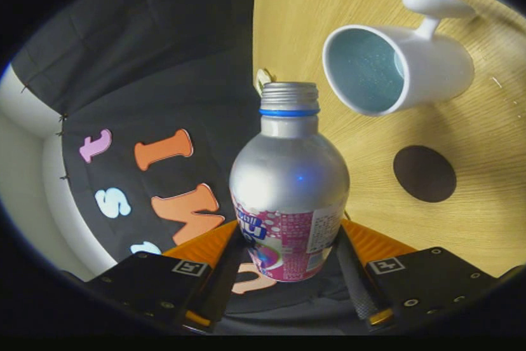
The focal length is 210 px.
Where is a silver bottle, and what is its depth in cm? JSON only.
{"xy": [289, 180], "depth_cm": 8.9}
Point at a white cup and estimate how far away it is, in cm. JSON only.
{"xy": [431, 76], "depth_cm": 7.5}
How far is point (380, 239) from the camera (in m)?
0.101
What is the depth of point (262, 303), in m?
0.625
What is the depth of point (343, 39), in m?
0.102
